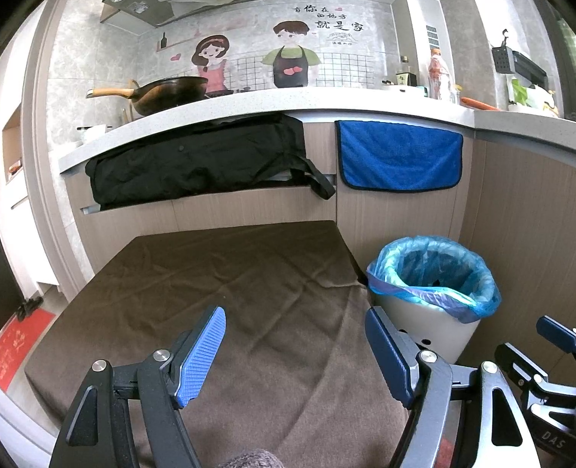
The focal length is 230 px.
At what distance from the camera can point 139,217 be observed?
0.606m

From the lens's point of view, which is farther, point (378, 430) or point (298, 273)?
point (298, 273)

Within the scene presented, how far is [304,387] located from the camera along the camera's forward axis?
201 mm

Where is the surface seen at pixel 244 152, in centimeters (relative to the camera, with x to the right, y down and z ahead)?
(-10.4, -19.1, 52.1)

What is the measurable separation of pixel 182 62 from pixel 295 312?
125.5cm

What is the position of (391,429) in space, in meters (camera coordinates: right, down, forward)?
(0.094, 0.178, 0.142)

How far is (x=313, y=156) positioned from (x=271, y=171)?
0.346 feet

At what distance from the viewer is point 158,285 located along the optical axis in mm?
380

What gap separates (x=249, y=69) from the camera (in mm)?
894

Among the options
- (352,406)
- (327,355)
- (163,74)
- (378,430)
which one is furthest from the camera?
(163,74)

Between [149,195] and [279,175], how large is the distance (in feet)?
1.189

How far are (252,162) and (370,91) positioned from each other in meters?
0.321

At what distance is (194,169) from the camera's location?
20.79 inches

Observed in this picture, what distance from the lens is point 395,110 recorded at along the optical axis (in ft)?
1.463

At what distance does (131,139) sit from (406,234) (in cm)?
80.2

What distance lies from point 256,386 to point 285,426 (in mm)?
57

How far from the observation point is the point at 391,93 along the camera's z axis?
42.7 centimetres

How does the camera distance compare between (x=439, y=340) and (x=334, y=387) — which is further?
(x=439, y=340)

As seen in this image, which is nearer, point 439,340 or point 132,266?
point 439,340

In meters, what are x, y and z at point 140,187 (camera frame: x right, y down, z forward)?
(-0.412, -0.135, 0.552)

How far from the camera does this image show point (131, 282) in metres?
0.392

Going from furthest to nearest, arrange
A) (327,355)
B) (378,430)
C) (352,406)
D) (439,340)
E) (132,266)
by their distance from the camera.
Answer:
(132,266) → (439,340) → (327,355) → (352,406) → (378,430)

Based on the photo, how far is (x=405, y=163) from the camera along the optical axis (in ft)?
1.669
